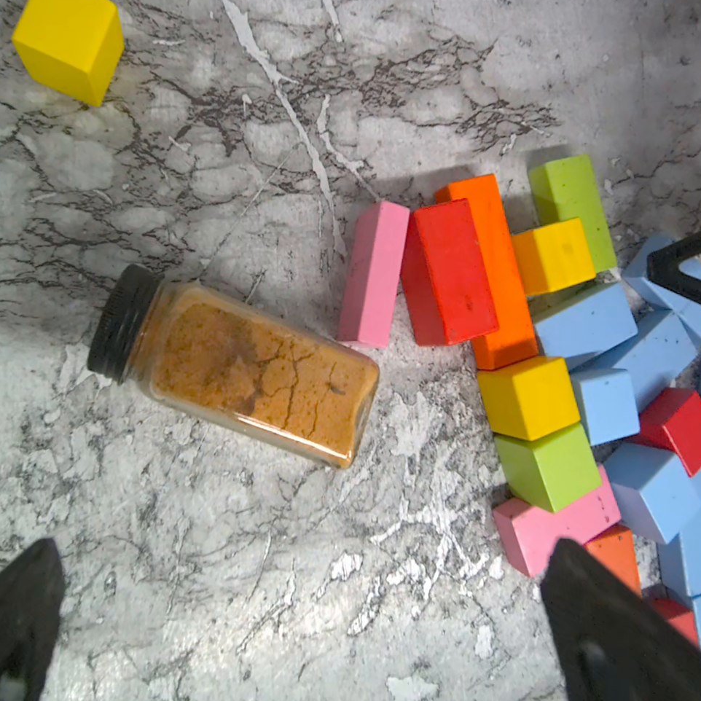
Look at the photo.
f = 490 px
Between the claim that the spice jar @ (208, 354) is further left than the yellow cube @ (68, 38) and the claim that the yellow cube @ (68, 38) is further left than the spice jar @ (208, 354), which is mistaken, the second claim or the first claim? The first claim.
If this image were a map with north pointing down, which of the yellow cube @ (68, 38) or the spice jar @ (208, 354) would lie further north? The spice jar.
Poking the spice jar @ (208, 354) so it moves away from the image's vertical centre line: right or left side? Right.
Suppose two grippers wait at opposite side edges of the image. Which one, right or left, has the longer reach to the yellow cube @ (68, 38)? Right.
